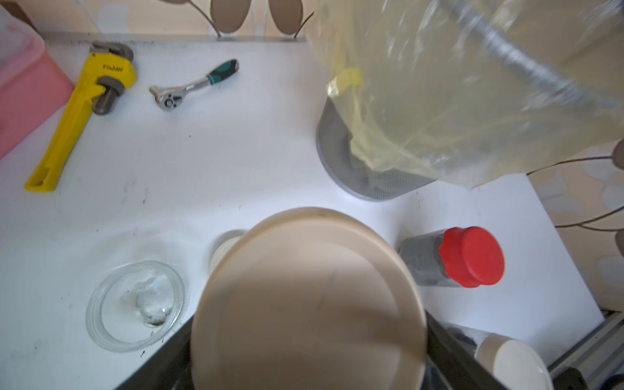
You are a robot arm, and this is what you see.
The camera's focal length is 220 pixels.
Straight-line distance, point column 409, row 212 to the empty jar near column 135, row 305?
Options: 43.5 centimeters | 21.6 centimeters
43.5 centimeters
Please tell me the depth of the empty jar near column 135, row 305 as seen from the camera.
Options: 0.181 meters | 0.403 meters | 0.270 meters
0.270 meters
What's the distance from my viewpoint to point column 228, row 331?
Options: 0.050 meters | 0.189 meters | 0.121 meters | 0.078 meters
0.078 meters
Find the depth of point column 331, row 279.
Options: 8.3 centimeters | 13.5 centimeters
8.3 centimeters
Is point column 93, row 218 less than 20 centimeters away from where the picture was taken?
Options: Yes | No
No
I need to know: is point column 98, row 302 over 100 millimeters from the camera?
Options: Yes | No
Yes
